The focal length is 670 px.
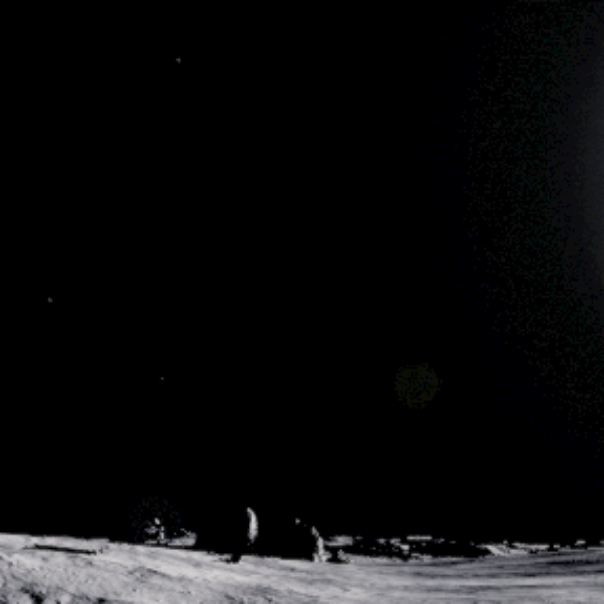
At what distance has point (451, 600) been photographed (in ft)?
143

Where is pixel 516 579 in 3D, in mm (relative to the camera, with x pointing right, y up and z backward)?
(23805, -31443, -68898)

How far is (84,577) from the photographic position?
129 ft

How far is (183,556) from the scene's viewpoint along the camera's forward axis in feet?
235

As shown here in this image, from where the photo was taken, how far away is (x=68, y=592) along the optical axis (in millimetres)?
34776

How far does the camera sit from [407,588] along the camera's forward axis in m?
58.4

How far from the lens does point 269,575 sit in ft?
210

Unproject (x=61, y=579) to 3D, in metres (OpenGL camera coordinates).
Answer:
(-14.52, -17.19, -37.72)

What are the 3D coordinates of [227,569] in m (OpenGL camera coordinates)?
(-7.69, -28.28, -64.60)

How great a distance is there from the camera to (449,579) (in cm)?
7286

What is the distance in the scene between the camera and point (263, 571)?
6955 centimetres

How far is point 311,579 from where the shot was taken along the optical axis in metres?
64.6
